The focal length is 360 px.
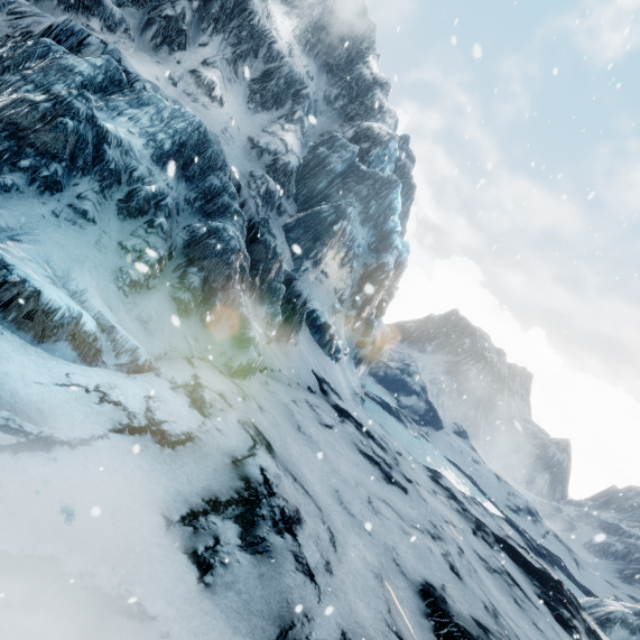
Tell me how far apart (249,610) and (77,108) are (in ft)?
32.5

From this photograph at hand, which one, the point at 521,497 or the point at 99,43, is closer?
the point at 99,43

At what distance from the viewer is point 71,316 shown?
576cm

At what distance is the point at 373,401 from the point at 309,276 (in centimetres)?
1694

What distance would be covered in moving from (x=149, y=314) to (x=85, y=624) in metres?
6.08

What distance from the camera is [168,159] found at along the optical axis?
10550 mm

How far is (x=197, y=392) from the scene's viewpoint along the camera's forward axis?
7542mm

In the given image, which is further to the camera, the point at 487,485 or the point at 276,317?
the point at 487,485

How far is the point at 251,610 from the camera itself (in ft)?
14.2

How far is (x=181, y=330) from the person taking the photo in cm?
910

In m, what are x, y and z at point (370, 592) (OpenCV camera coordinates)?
(0.92, 4.99, 6.42)

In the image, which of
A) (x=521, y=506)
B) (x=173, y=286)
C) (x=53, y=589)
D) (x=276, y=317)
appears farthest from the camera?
(x=521, y=506)

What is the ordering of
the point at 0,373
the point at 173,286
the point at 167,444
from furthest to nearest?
the point at 173,286 > the point at 167,444 > the point at 0,373

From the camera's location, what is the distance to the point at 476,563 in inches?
522

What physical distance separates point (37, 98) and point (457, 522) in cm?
2000

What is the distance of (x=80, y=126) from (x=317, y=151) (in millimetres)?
20970

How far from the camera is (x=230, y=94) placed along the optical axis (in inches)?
924

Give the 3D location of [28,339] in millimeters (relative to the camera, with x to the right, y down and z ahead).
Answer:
(-4428, 297, 5401)

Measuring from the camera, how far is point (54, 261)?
6588 mm

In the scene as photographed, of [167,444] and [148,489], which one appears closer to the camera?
[148,489]

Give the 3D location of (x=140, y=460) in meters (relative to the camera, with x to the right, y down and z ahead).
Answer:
(-2.64, 2.07, 5.19)

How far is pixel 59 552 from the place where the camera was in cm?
350

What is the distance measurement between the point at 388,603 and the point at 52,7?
23.3 meters
